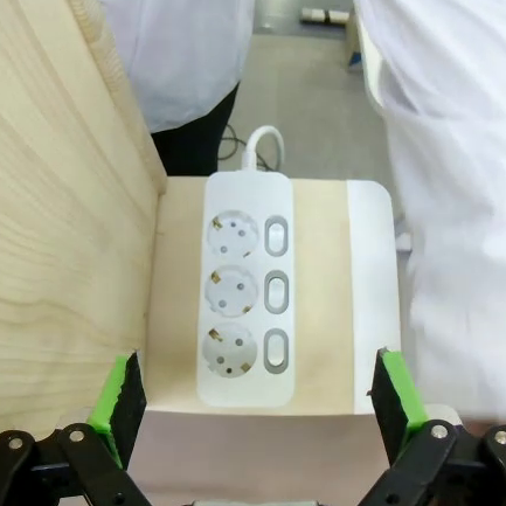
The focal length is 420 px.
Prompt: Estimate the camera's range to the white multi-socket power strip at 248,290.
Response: 11.8 in

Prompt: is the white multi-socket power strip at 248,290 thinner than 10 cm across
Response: Yes

